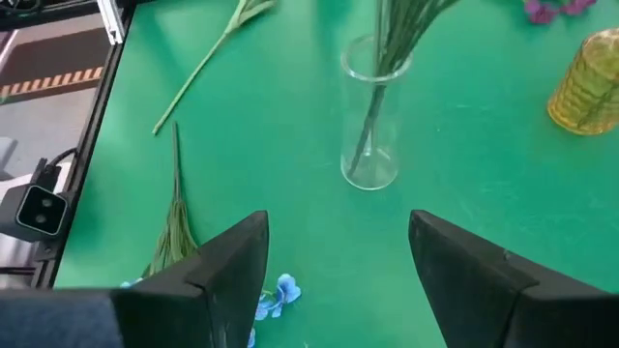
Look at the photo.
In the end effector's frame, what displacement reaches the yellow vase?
0.251 m right; 0.012 m up; 0.203 m forward
